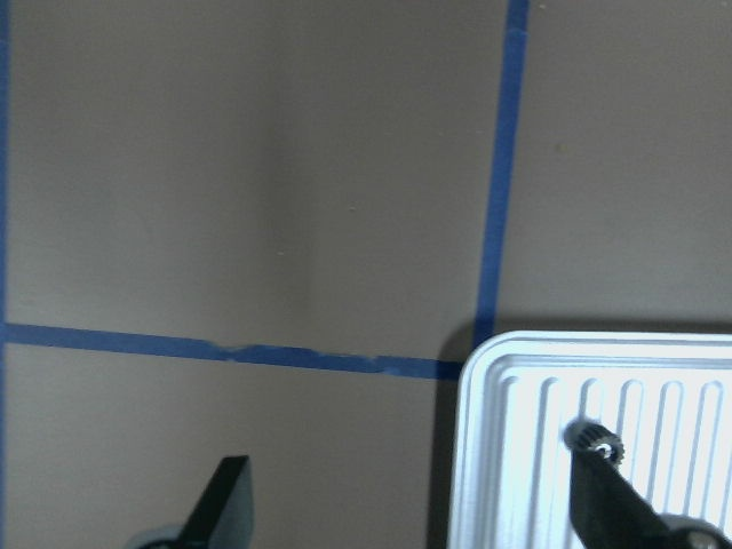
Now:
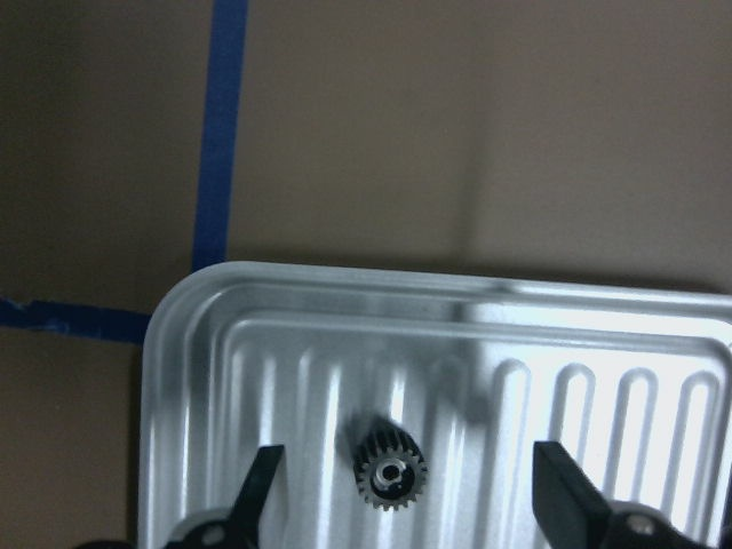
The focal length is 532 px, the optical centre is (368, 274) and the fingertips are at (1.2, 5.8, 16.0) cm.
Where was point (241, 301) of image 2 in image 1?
[515, 352]
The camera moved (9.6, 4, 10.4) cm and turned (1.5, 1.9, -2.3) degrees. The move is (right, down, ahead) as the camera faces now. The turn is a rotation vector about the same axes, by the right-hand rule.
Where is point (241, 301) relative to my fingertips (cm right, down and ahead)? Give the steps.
Same point in image 1: (515, 352)
Lens distortion: small
Without the rotation = (515, 352) rotated by (-1.5, -1.9, 2.3) degrees = (493, 371)
Disparity in x = 493 - 241 = 252 px
Pixels from centre = 493 - 368 = 125 px
Depth = (focal length * move right - pixels from centre * move ahead) / disparity = (532 * 9.6 - 125 * 10.4) / 252 = (5107.2 - 1300) / 252 = 3807.2 / 252 = 15.1 cm
Right of the camera = (x - centre x) * depth / focal length = (241 - 368) * 15.1 / 532 = -3.6 cm
Down from the camera = (y - centre y) * depth / focal length = (301 - 274) * 15.1 / 532 = 0.8 cm
From the fingertips = (right, down, depth) - fingertips = (-3.6, 0.8, 15.1) - (1.2, 5.8, 16.0) = (-4.8, -5.0, -0.9) cm
Is that point where the fingertips would close? no
